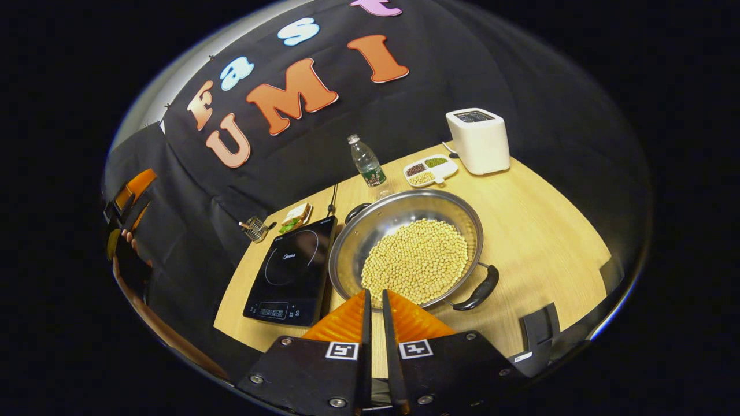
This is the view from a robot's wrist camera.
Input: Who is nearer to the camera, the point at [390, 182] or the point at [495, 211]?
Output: the point at [495, 211]
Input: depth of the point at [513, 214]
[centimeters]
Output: roughly 27.9 centimeters
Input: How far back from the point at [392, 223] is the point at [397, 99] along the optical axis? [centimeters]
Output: roughly 23.1 centimeters
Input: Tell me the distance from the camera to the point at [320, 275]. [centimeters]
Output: roughly 32.9 centimeters
